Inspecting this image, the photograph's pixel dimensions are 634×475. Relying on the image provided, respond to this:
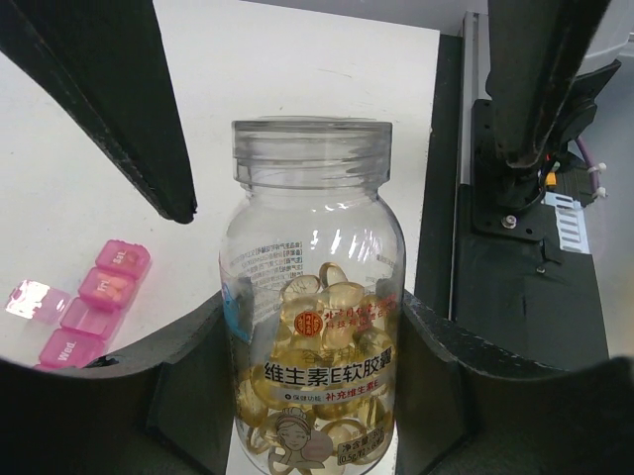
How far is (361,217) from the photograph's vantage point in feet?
0.30

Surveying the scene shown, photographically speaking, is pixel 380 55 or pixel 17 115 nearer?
pixel 17 115

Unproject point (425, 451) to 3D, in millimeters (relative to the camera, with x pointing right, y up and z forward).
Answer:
(24, -48, 89)

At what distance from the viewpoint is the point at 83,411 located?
5.0 cm

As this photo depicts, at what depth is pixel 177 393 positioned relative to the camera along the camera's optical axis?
0.07 meters

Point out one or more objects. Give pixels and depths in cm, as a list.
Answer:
- bottle (312,287): 9.0 cm

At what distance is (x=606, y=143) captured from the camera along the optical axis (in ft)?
1.51

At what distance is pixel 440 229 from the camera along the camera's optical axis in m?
0.40

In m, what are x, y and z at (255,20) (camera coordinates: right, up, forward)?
(-0.094, 0.327, 0.564)

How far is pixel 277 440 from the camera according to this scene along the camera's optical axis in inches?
3.90

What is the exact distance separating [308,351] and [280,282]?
0.057ft

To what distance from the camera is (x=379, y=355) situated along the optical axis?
9.7 centimetres

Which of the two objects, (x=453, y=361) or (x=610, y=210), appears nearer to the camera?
(x=453, y=361)

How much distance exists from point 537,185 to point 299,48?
0.35m

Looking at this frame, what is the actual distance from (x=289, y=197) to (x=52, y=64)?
0.163 ft

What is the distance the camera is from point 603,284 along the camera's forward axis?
362 mm

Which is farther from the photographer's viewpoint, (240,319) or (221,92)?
(221,92)

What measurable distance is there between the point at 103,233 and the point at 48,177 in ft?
0.34
